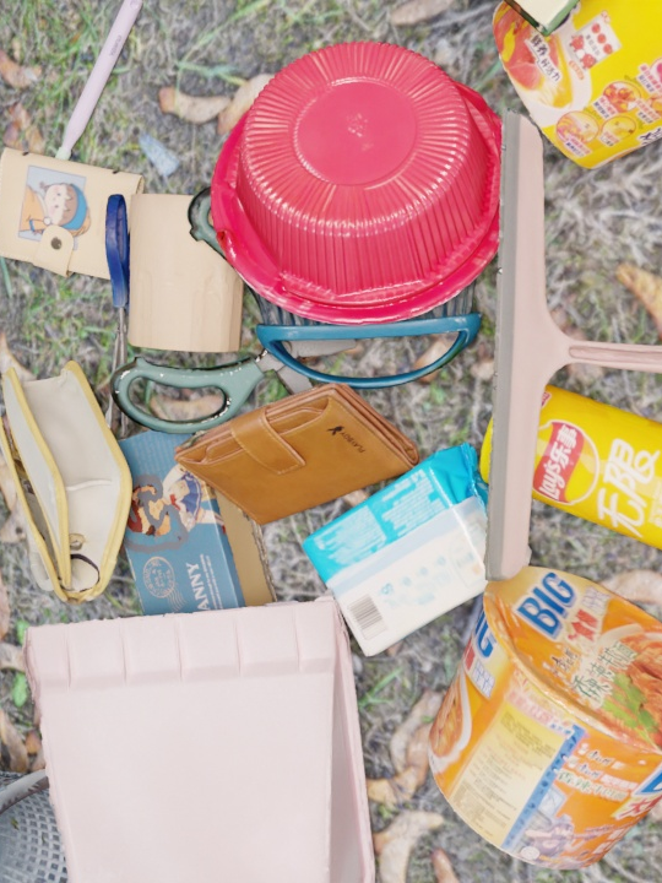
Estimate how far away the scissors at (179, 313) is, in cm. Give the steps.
Opposite edges: (206, 189), (206, 430)
Real span parallel to the image plane ≈ 16.0 cm
Span in pixels = 430 − 189 = 241 px
Focal length ≈ 1120 px
Distance from the camera = focal length × real span / span in pixels = 1120 × 16.0 / 241 = 74.4 cm
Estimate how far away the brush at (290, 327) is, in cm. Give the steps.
Opposite edges: (256, 334), (481, 325)
Real span parallel to the image plane ≈ 14.4 cm
Span in pixels = √((481 − 256)² + (334 − 325)²) = 225 px
Distance from the camera = focal length × real span / span in pixels = 1120 × 14.4 / 225 = 71.7 cm
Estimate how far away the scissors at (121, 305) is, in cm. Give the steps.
Opposite edges: (116, 193), (116, 430)
Real span parallel to the image plane ≈ 17.0 cm
Span in pixels = 430 − 193 = 237 px
Distance from the camera = focal length × real span / span in pixels = 1120 × 17.0 / 237 = 80.3 cm
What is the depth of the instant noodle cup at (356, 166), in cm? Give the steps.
Opposite edges: (211, 183), (499, 183)
Real span parallel to the image plane ≈ 17.4 cm
Span in pixels = 499 − 211 = 288 px
Distance from the camera = focal length × real span / span in pixels = 1120 × 17.4 / 288 = 67.7 cm
